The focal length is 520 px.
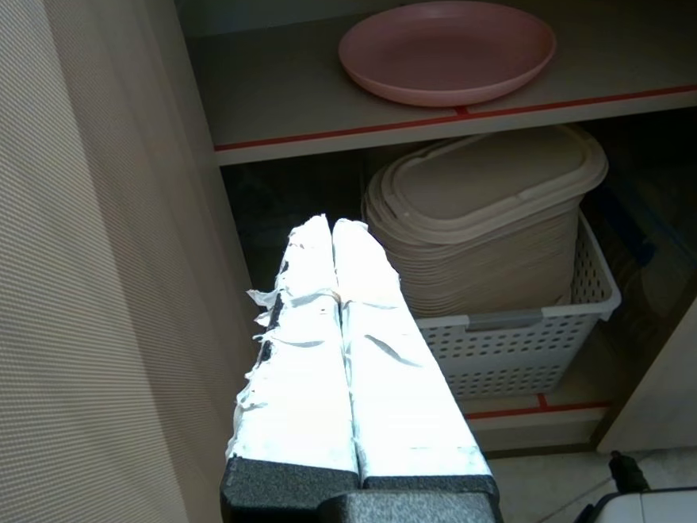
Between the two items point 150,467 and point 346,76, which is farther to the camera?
point 346,76

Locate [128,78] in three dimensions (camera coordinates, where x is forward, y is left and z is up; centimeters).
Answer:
(24.4, 10.8, 9.0)

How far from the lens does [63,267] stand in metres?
0.185

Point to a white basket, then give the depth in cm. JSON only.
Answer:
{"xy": [526, 351], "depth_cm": 64.2}

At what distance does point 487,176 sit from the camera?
0.550 m

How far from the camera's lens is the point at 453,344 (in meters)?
0.614

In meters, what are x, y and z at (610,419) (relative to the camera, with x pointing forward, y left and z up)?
(0.650, -0.312, -0.190)

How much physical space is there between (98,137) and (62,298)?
0.238 ft

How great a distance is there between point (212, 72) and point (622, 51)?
0.408 m

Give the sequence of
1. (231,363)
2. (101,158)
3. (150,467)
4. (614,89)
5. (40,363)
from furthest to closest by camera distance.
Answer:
(614,89) > (231,363) > (150,467) > (101,158) > (40,363)

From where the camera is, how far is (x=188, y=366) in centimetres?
30.7

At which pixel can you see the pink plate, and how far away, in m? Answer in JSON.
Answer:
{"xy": [446, 51], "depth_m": 0.547}

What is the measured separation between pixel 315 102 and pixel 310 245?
40.9cm

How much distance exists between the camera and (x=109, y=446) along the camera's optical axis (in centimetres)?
21.5

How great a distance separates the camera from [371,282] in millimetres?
102

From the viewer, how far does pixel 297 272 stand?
4.12 inches

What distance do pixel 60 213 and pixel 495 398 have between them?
661mm

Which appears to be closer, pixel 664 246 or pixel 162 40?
pixel 162 40

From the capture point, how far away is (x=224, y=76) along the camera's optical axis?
1.792 ft
